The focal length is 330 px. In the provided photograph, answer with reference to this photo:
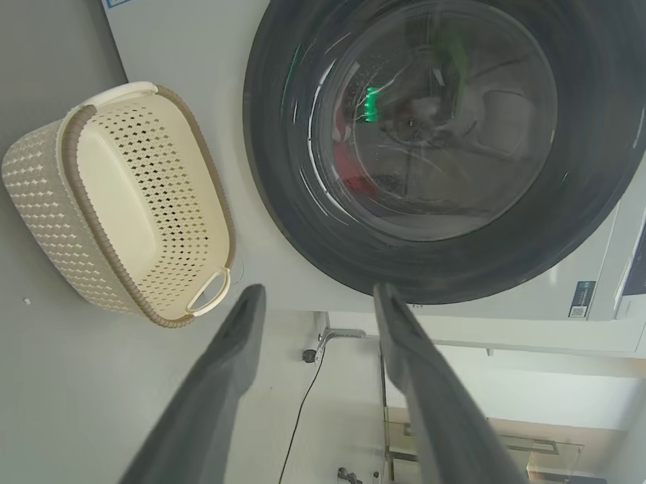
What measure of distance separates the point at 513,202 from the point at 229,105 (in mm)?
384

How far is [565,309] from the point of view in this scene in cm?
45.0

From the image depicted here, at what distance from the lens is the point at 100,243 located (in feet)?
0.935

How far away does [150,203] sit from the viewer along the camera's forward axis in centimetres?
48.9

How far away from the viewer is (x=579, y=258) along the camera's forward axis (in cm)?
41.6

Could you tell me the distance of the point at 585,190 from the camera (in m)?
0.357

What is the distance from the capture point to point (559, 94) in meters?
0.360

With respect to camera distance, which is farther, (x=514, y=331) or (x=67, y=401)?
(x=514, y=331)

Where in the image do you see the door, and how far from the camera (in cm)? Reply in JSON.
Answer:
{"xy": [595, 169], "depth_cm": 34.7}

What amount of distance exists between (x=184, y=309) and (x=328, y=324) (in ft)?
3.071

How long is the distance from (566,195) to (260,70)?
1.225ft

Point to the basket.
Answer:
(86, 200)

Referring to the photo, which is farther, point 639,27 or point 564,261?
point 564,261

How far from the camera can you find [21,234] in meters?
0.345

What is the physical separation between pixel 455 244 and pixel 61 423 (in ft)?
1.808

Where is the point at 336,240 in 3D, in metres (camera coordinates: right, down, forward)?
(0.020, -0.001, 0.480)

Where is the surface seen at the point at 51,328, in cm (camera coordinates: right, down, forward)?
(-32.3, 10.3, 37.0)

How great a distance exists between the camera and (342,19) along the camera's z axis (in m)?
0.376

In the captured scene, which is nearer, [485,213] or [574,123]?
[574,123]
